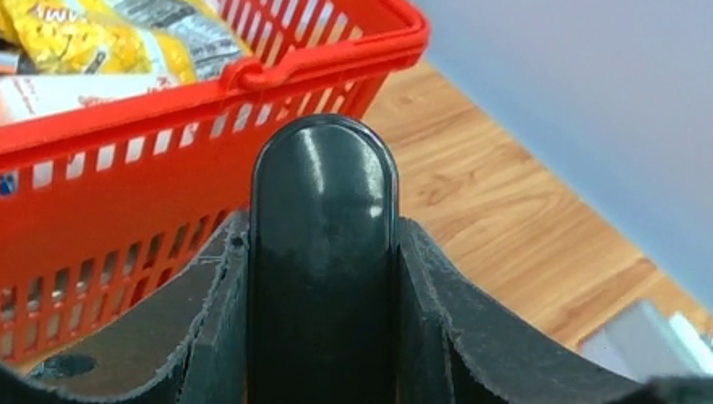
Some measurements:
Prompt: Please determine how far apart the spot at x=132, y=219 and the spot at x=412, y=287 are. Use millimeters. Format: JSON
Response: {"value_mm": 314}

Prompt: What's the 3D distance the spot at x=472, y=315 to the spot at x=657, y=369, in millimeters? Format: JSON
Response: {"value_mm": 113}

Prompt: At what distance from the camera does the spot at x=657, y=369 appear, in millimeters? Format: JSON
Response: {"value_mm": 186}

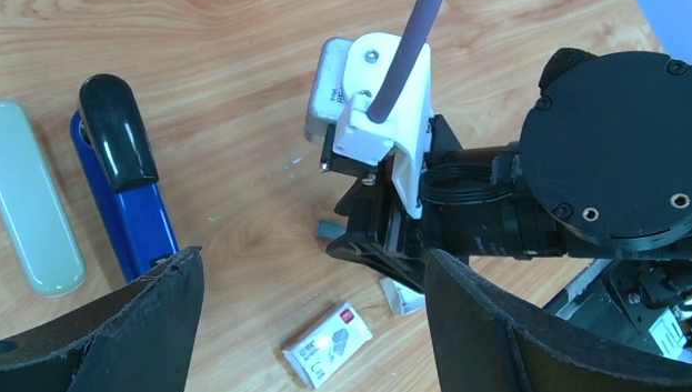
Prompt: Please determine how far apart the spot at x=449, y=14 and the spot at x=478, y=154 are. Use millimeters. Format: JSON
Response: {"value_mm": 294}

Prompt: What's the 3D distance the spot at x=481, y=171 to the spot at x=252, y=149, in millimeters? Format: JSON
Response: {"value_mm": 175}

Prompt: At what distance from the camera does the spot at x=478, y=154 appear, in millimeters? Format: JSON
Response: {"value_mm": 242}

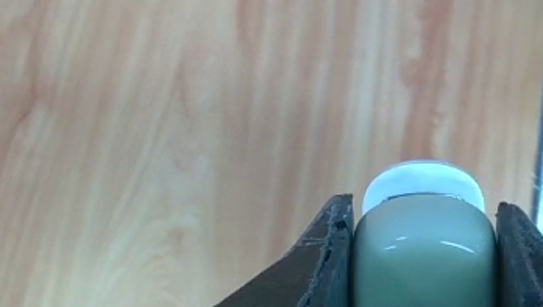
Prompt: Please determine how far apart the spot at x=24, y=100 and the spot at x=270, y=164 are. Use millimeters. Format: JSON
Response: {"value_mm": 116}

Prompt: What's the 3D distance the spot at x=42, y=256 to the spot at x=420, y=212, in millimeters? Format: JSON
Response: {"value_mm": 251}

Prompt: At what distance from the camera does the spot at x=24, y=100 appear, in millimeters? Format: JSON
Response: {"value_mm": 345}

